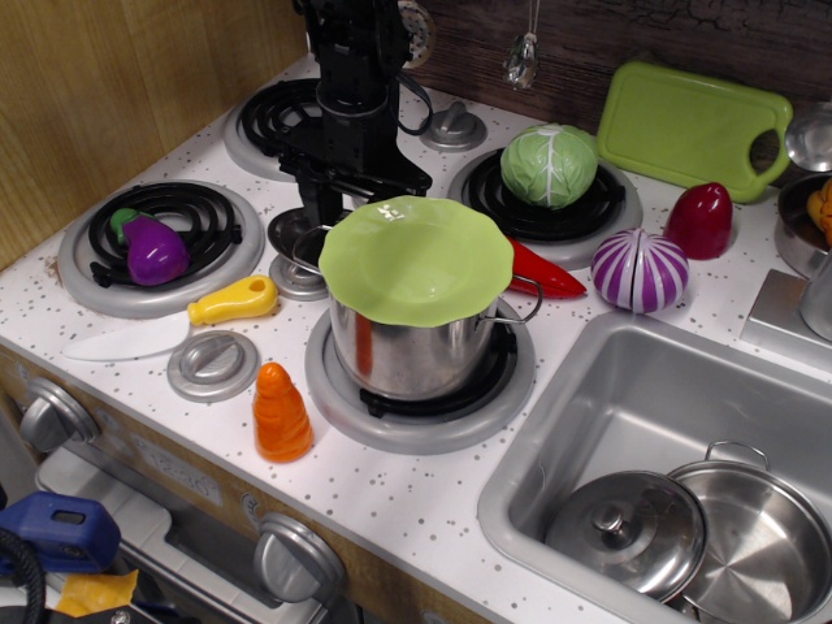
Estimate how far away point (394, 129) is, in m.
0.485
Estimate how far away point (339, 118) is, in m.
0.432
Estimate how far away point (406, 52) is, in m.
0.437
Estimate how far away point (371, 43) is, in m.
0.413
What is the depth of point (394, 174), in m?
0.467
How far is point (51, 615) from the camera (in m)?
0.265
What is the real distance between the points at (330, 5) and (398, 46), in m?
0.075
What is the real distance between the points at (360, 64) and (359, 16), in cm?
3.9
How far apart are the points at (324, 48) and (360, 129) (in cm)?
4.9
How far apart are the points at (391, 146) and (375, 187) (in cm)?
2.7
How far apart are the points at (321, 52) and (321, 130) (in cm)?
7.9
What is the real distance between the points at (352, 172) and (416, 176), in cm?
3.8
